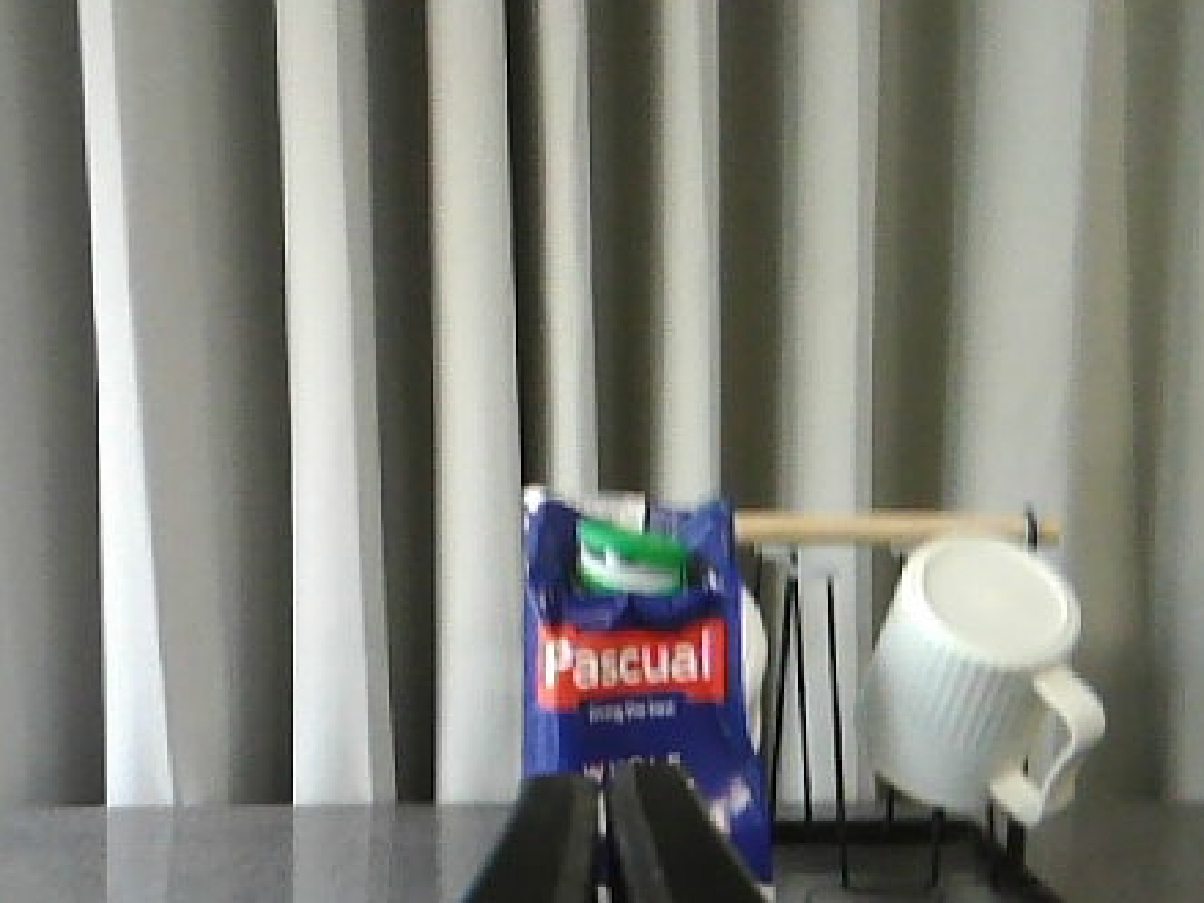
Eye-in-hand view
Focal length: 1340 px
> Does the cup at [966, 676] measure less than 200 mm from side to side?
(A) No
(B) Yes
(B)
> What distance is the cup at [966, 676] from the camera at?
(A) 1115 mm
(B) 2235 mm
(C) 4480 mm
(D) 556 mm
(D)
